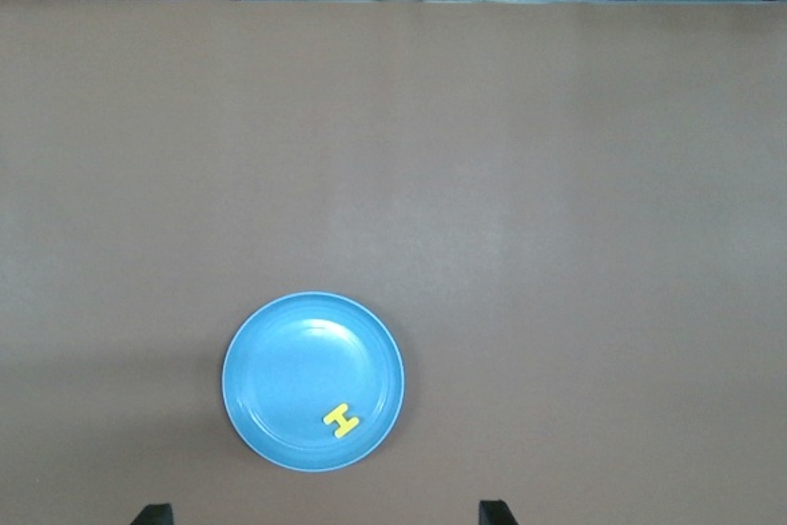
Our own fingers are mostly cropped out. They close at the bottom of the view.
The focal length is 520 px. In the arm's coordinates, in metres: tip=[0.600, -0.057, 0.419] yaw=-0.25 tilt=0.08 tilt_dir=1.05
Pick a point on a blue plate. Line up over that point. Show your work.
Blue plate: at (299, 366)
Spot straight below the gripper: (341, 361)
Offset right in the picture ~ -0.046 m
Offset up in the picture ~ -0.005 m
Picture right, in the arm's axes = (cos(yaw), sin(yaw)) = (cos(-0.25), sin(-0.25)) = (0.969, -0.247)
Picture up, in the arm's axes = (-sin(yaw), cos(yaw)) = (0.247, 0.969)
Move = offset right * picture right + offset up * picture up = -0.046 * (0.969, -0.247) + (-0.005) * (0.247, 0.969) = (-0.046, 0.007) m
Target = tip + move = (0.600, -0.057) + (-0.046, 0.007) = (0.554, -0.050) m
Distance to move = sqrt((-0.046)**2 + 0.007**2) = 0.047 m
Lined up already (within 0.02 m)? 0.047 >= 0.02, so no
